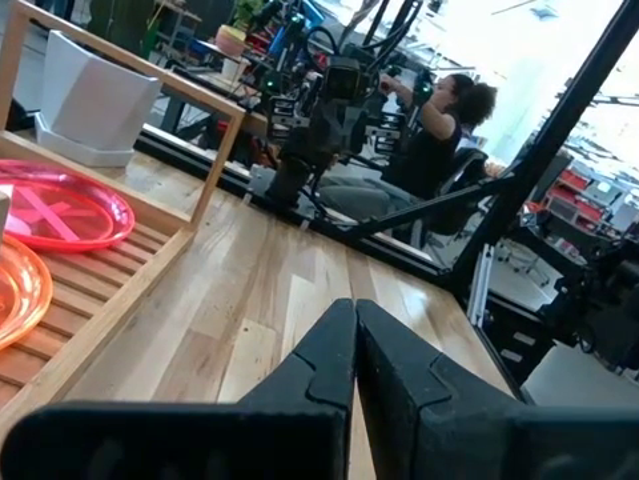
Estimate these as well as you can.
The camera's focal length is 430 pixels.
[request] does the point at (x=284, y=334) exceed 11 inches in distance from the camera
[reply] Yes.
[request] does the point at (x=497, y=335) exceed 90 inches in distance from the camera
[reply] No.
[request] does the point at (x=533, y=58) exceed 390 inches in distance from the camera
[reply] No.
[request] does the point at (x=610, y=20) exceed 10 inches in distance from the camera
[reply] Yes.
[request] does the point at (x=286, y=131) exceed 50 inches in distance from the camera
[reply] No.
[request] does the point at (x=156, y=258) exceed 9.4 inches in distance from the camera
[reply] Yes.
